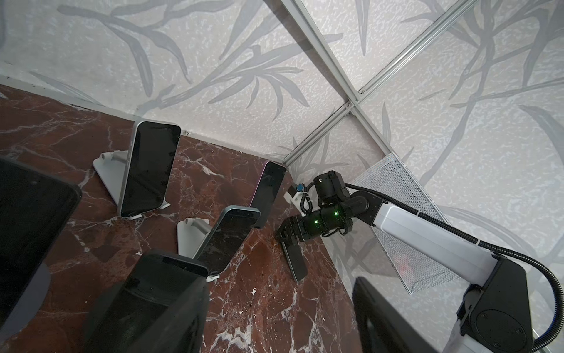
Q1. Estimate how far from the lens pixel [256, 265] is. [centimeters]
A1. Estimated at 46.5 cm.

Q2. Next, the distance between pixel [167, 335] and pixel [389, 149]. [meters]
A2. I'd say 0.763 m.

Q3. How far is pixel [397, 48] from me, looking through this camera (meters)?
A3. The depth is 0.676 m.

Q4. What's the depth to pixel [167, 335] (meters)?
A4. 0.064 m.

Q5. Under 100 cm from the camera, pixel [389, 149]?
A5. Yep

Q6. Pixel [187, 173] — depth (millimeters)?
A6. It's roughly 465 mm from the lens.

